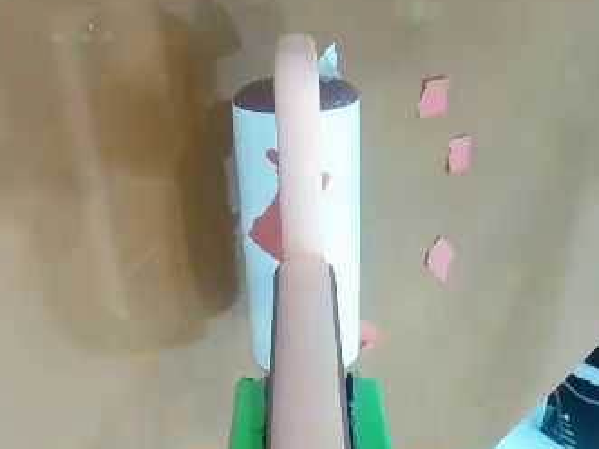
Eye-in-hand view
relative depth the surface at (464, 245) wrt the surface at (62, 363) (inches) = 7
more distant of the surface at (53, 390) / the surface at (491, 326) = surface at (491, 326)
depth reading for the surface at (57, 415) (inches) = 9
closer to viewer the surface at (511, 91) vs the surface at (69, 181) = surface at (69, 181)
